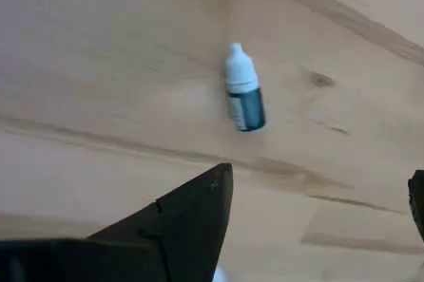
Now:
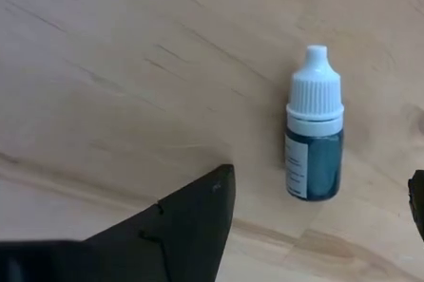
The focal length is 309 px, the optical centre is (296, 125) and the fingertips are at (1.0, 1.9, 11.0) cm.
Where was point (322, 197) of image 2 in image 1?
[256, 128]
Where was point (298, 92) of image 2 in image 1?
[229, 70]
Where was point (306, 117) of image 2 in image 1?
[236, 83]
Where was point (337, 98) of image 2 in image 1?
[252, 70]
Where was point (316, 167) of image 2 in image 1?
[248, 111]
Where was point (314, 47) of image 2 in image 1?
[234, 44]
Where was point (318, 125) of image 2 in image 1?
[243, 86]
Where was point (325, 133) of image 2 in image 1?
[249, 90]
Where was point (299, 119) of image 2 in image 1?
[232, 84]
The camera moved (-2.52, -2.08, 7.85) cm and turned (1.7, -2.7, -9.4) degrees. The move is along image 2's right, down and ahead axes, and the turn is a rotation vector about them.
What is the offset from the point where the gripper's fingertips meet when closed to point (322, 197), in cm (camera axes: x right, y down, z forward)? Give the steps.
In image 1: (256, 128)
Lens distortion: small
With the camera's turn undone = (256, 128) rotated by (-1.7, 2.7, 9.4) degrees = (270, 132)
Shift in y = 132 - 197 = -65 px
Pixels from centre = 132 - 125 = 7 px
Depth = (focal length · move down - pixels from centre · move ahead) / shift = (309 · (-2.08) - 7 · 7.85) / (-65) = (-642.72 - 54.95) / (-65) = -697.67 / (-65) = 10.7 cm
Right of the camera = (x - centre x) · depth / focal length = (322 - 296) · 10.7 / 309 = 0.9 cm
Down from the camera = (y - centre y) · depth / focal length = (197 - 125) · 10.7 / 309 = 2.5 cm
From the fingertips = (right, down, depth) - fingertips = (0.9, 2.5, 10.7) - (1.0, 1.9, 11.0) = (-0.1, 0.6, -0.3) cm
Between the fingers? yes
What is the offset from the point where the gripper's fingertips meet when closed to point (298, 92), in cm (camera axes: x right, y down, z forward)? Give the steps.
In image 1: (229, 70)
Lens distortion: small
With the camera's turn undone = (229, 70) rotated by (-1.7, 2.7, 9.4) degrees = (253, 71)
Shift in x = 253 - 298 = -45 px
Pixels from centre = 253 - 296 = -43 px
Depth = (focal length · move right - pixels from centre · move ahead) / shift = (309 · (-2.52) - (-43) · 7.85) / (-45) = (-778.68 - (-337.55)) / (-45) = -441.13 / (-45) = 9.8 cm
Right of the camera = (x - centre x) · depth / focal length = (298 - 296) · 9.8 / 309 = 0.1 cm
Down from the camera = (y - centre y) · depth / focal length = (92 - 125) · 9.8 / 309 = -1.0 cm
From the fingertips = (right, down, depth) - fingertips = (0.1, -1.0, 9.8) - (1.0, 1.9, 11.0) = (-0.9, -2.9, -1.2) cm
Between the fingers? no
